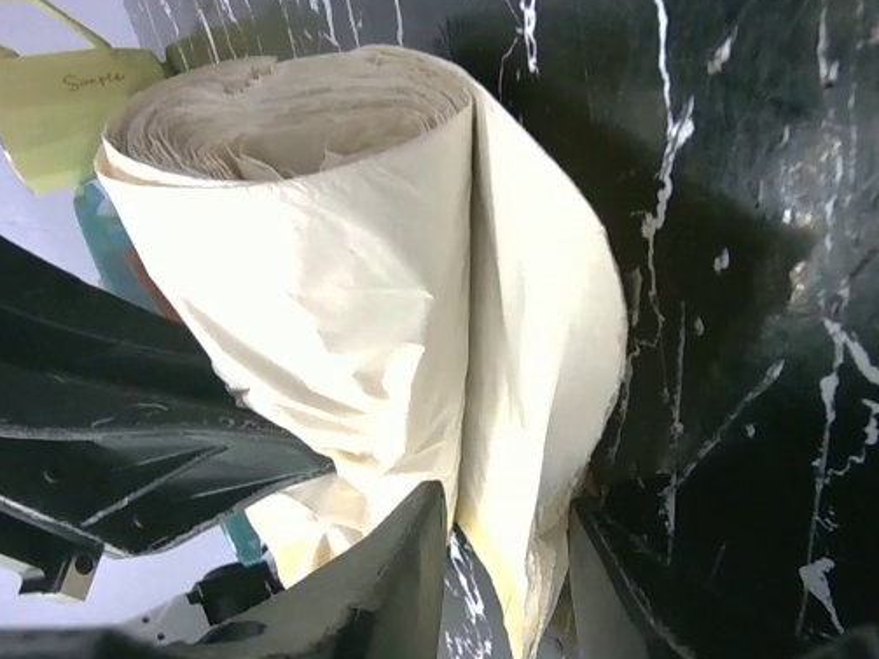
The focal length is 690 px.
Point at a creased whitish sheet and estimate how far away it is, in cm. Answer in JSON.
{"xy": [383, 263], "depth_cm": 11.3}
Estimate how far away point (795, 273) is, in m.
0.08
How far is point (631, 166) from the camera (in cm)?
9.3
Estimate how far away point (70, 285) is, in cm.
17.7
